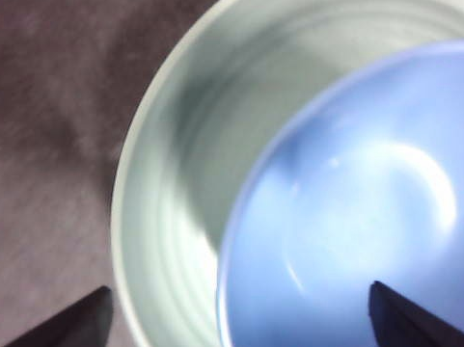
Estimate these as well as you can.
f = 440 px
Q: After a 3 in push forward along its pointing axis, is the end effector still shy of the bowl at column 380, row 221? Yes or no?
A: no
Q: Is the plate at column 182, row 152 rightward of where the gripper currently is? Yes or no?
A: no
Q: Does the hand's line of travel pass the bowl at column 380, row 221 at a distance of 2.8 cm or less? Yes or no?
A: no
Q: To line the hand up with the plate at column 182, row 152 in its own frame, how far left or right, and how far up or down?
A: left by 0.023 m and up by 0.029 m
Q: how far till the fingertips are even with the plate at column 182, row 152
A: 0.048 m
